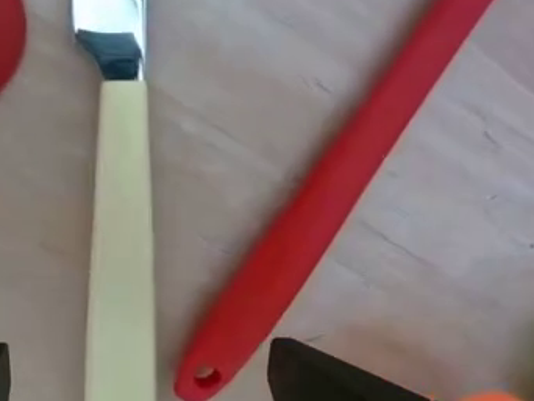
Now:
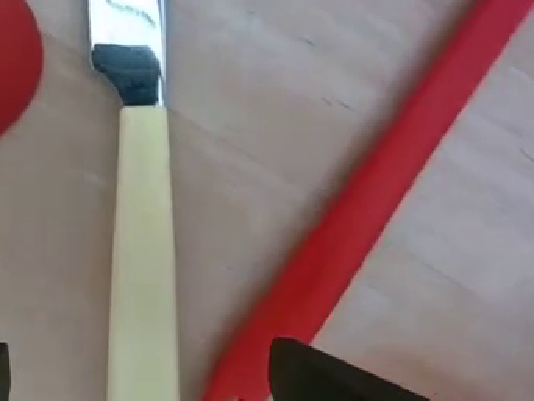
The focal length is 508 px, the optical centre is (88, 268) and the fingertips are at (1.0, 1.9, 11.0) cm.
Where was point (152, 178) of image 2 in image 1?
[131, 153]
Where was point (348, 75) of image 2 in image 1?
[324, 55]
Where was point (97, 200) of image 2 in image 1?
[78, 172]
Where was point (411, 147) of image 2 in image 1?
[382, 127]
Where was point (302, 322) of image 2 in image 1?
[274, 298]
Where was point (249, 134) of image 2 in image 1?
[226, 111]
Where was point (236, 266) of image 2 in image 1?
[212, 237]
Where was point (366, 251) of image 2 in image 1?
[336, 229]
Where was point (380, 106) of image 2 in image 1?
[353, 87]
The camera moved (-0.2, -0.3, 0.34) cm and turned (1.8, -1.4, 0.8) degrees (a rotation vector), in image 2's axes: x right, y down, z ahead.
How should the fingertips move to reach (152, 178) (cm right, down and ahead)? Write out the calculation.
In image 1: (131, 153)
Lens distortion: small
Corrected for the turn = (131, 153) rotated by (-1.8, 1.4, -0.8) degrees = (142, 169)
Shift in x = 142 − 152 = -10 px
Pixels from centre = 142 − 88 = 54 px
Depth = (focal length × move right − pixels from centre × move ahead) ÷ shift = (508 × (-0.2) − 54 × 0.34) ÷ (-10) = (-101.6 − 18.36) ÷ (-10) = -119.96 ÷ (-10) = 12.0 cm
Right of the camera = (x − centre x) × depth ÷ focal length = (152 − 88) × 12.0 ÷ 508 = 1.5 cm
Down from the camera = (y − centre y) × depth ÷ focal length = (178 − 268) × 12.0 ÷ 508 = -2.1 cm
Offset = (right, down, depth) − fingertips = (1.5, -2.1, 12.0) − (1.0, 1.9, 11.0) = (0.5, -4.0, 1.0) cm
Between the fingers? no
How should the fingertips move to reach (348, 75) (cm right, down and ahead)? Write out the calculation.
In image 1: (324, 55)
Lens distortion: small, but the point shifts too little to triangulate reliably
Estimated depth ≈ 11.4 cm
Right of the camera = (x − centre x) × depth ÷ focal length = (348 − 88) × 11.4 ÷ 508 = 5.8 cm
Down from the camera = (y − centre y) × depth ÷ focal length = (75 − 268) × 11.4 ÷ 508 = -4.3 cm
Offset = (right, down, depth) − fingertips = (5.8, -4.3, 11.4) − (1.0, 1.9, 11.0) = (4.8, -6.2, 0.4) cm
Between the fingers? no
